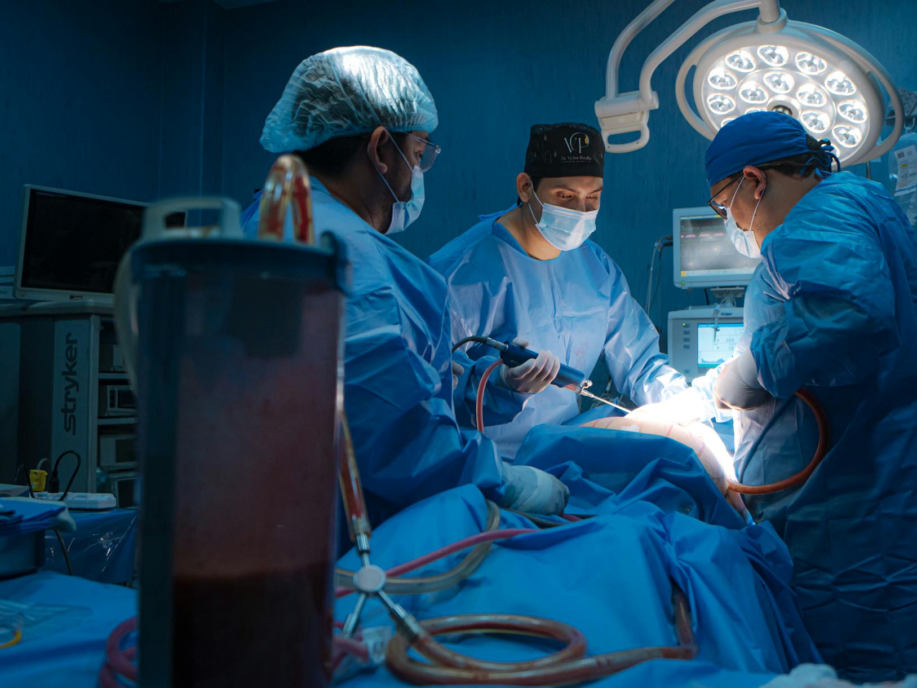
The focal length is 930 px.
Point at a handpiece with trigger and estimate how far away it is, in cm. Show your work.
Pixel: (525, 355)
Edge pixels: (464, 338), (629, 411)
Apparent span = √((629 − 464)² + (411 − 338)²) = 180 px
Physical span ≈ 42.2 cm
Depth = focal length × physical span / apparent span = 930 × 42.2 / 180 = 218.0 cm
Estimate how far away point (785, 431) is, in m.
1.955
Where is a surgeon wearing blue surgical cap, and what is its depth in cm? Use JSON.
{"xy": [875, 406], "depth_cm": 185.9}
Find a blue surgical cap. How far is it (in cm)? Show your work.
Pixel: (349, 100)
Edge pixels: (266, 119), (424, 84)
Apparent span = √((424 − 266)² + (119 − 84)²) = 162 px
Physical span ≈ 29.6 cm
Depth = focal length × physical span / apparent span = 930 × 29.6 / 162 = 169.9 cm
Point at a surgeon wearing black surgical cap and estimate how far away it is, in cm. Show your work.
Pixel: (552, 289)
Edge pixels: (532, 127), (565, 422)
Apparent span = √((565 − 532)² + (422 − 127)²) = 297 px
Physical span ≈ 82.5 cm
Depth = focal length × physical span / apparent span = 930 × 82.5 / 297 = 258.3 cm
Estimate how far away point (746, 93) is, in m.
1.844
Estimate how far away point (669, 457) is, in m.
1.756
